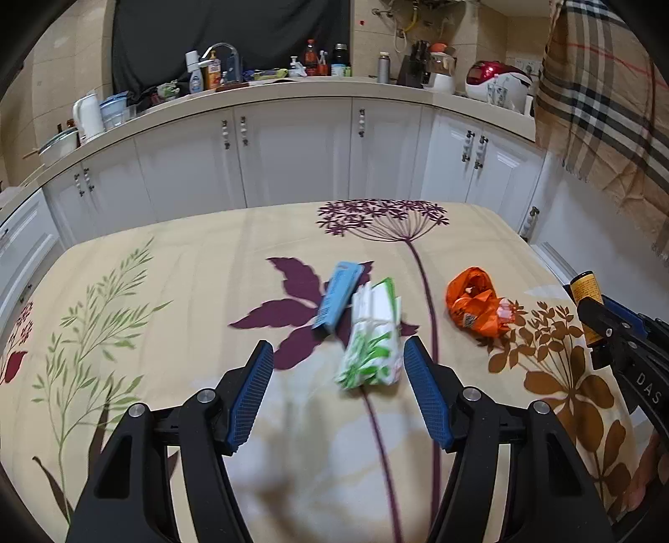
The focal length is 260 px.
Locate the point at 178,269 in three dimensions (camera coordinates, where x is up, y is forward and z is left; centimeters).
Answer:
(1.1, 23.0, 16.6)

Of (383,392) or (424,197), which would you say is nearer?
(383,392)

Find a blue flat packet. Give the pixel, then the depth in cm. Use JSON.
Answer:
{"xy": [339, 299], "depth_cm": 19.0}

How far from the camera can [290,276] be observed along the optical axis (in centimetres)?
22.5

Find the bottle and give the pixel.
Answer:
[587, 286]

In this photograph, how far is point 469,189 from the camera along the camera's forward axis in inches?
31.00

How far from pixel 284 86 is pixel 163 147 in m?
0.522

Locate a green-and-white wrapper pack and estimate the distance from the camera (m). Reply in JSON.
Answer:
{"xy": [371, 337], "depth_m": 0.152}

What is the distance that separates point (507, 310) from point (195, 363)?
232mm

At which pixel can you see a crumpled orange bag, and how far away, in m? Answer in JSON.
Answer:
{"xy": [474, 307], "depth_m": 0.167}

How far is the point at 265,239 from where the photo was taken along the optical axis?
0.266 m

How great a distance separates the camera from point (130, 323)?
0.577 ft

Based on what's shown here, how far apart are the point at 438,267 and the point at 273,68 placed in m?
1.501

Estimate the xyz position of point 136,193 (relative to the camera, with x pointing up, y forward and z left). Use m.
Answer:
(0.379, 0.805, 0.876)

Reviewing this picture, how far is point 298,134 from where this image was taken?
0.851 metres

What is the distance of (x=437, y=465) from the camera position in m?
0.112

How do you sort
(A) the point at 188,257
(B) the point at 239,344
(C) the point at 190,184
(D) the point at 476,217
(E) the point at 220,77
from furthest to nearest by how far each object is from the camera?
(E) the point at 220,77 → (C) the point at 190,184 → (D) the point at 476,217 → (A) the point at 188,257 → (B) the point at 239,344

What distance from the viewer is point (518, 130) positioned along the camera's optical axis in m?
0.472

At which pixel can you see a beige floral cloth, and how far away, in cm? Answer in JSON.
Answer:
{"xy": [187, 293], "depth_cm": 20.6}

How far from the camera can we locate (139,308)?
190 millimetres

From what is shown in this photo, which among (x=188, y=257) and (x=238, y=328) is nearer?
(x=238, y=328)

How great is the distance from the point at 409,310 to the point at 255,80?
4.876 ft
